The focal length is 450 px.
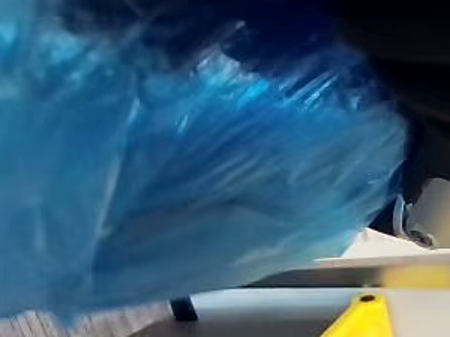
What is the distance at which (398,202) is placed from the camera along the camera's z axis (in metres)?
0.086

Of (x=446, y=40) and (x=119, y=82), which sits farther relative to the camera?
(x=119, y=82)

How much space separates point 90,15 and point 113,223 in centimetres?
3.9

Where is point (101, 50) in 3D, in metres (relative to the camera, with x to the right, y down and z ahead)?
(-0.023, -0.022, 0.092)

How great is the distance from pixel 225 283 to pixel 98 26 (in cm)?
5.6

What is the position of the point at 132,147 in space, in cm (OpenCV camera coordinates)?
(-1.7, -0.4, 8.8)

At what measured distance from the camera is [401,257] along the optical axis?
1.823ft

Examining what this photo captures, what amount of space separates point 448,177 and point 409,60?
28 millimetres

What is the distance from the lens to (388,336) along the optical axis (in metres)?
0.564

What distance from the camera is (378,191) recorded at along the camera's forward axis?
0.283ft

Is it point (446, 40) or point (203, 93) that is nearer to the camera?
point (446, 40)

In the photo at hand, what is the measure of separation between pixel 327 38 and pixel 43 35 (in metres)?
0.055

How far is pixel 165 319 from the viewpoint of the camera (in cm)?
79.9

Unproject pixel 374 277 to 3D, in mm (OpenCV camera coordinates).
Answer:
(194, 143, 563)

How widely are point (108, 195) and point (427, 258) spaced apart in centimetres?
52.5

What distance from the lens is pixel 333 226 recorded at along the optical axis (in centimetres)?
8.9

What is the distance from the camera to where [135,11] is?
8.8cm

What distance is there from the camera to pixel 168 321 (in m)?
0.790

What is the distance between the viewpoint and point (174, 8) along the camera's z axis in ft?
0.281
